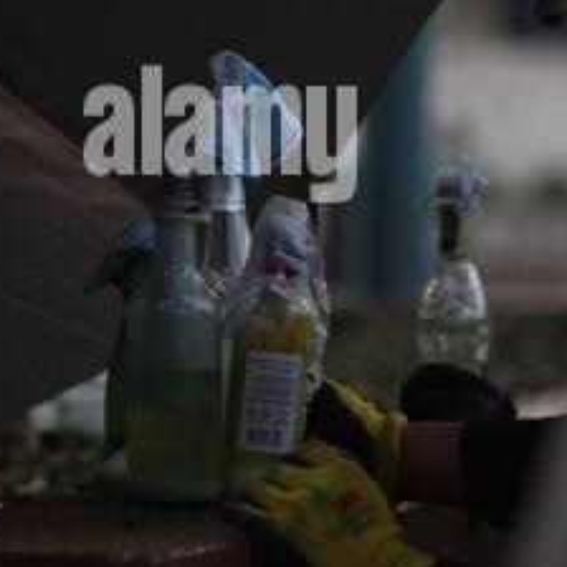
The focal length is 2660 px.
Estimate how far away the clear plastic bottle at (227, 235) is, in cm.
375.6
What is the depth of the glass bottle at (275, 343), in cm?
345.3
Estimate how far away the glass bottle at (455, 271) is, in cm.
457.4
